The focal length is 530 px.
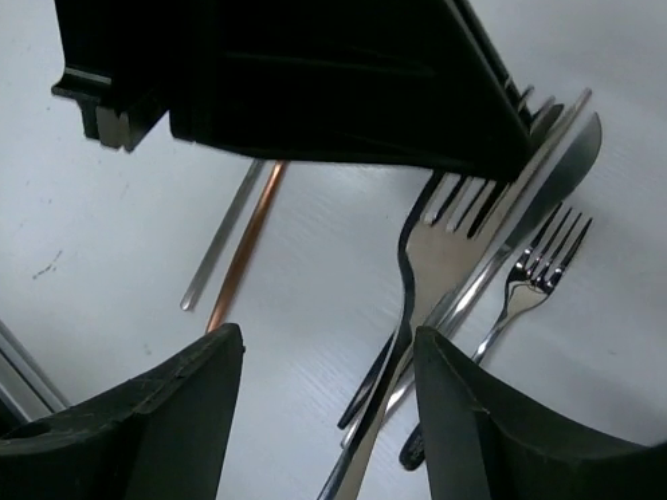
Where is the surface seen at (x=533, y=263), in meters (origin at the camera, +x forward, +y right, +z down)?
(0.267, 0.102, 0.007)

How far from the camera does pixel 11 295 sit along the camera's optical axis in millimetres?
443

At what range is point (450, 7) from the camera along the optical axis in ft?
0.356

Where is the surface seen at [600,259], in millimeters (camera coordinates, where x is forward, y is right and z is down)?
(254, 131, 5)

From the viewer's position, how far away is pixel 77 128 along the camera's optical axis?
0.419m

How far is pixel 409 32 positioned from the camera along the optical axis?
111 millimetres

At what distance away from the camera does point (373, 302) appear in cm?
30.3

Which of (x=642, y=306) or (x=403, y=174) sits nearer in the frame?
(x=642, y=306)

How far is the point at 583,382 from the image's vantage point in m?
0.254

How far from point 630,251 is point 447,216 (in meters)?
0.091

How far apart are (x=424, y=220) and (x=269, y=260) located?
0.104m

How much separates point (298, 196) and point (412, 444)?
0.161 meters

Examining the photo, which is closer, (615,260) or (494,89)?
(494,89)

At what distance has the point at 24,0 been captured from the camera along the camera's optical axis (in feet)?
1.496

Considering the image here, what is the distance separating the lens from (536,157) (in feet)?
0.885

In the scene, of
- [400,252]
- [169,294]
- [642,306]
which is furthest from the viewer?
[169,294]

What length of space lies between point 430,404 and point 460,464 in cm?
3.3

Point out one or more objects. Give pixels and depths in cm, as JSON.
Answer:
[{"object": "silver fork", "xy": [442, 262], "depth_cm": 28.7}, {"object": "knife", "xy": [552, 181], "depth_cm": 26.5}, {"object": "small fork", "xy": [532, 276], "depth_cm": 26.6}]
